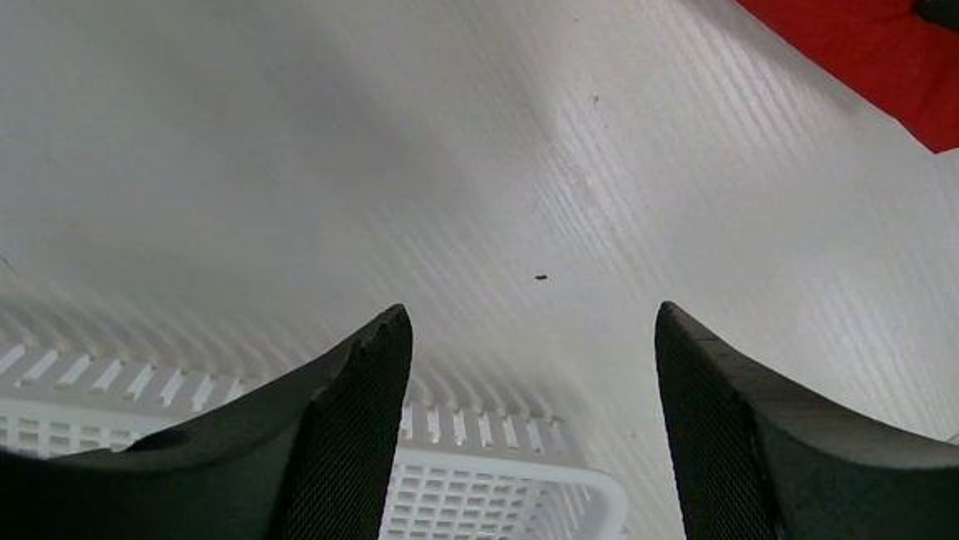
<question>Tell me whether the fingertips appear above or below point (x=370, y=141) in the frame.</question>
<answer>below</answer>
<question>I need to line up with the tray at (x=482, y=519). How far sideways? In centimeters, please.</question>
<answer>left by 2.1 cm</answer>
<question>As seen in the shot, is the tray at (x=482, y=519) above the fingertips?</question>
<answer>no</answer>
